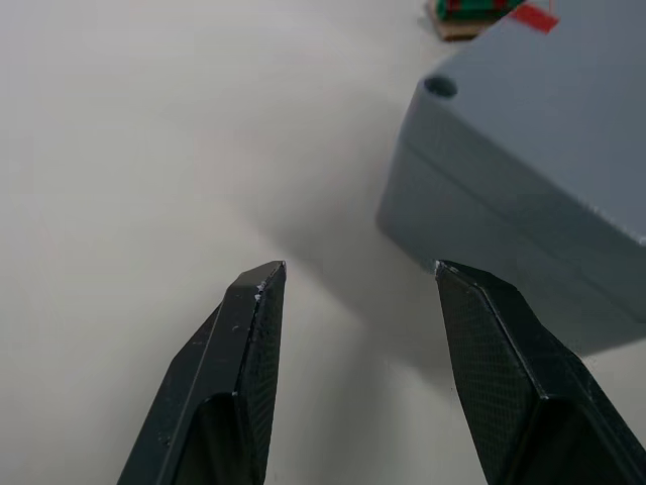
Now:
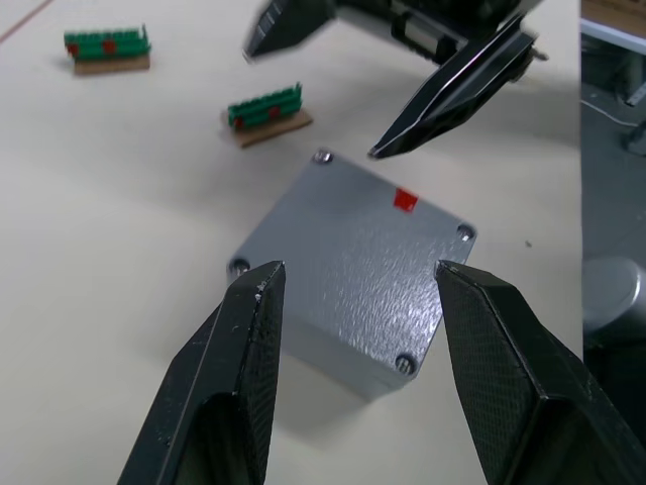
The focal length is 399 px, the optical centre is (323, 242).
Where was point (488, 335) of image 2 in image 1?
on the gripper
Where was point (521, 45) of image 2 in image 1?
out of view
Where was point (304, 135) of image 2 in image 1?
hidden
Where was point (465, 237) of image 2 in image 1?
out of view
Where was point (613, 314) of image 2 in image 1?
out of view
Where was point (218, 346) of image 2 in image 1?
on the gripper
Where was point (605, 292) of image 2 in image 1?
out of view
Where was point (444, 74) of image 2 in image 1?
out of view
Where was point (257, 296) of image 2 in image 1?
on the gripper
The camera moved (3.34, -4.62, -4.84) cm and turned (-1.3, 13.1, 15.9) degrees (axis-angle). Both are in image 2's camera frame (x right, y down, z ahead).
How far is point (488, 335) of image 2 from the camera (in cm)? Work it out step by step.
Match in image 1: it moves with the camera, so can't triangulate
Depth by eye: about 6.9 cm
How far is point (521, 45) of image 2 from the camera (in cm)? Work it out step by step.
Match in image 1: out of view, so can't triangulate
Depth by eye: about 14.7 cm
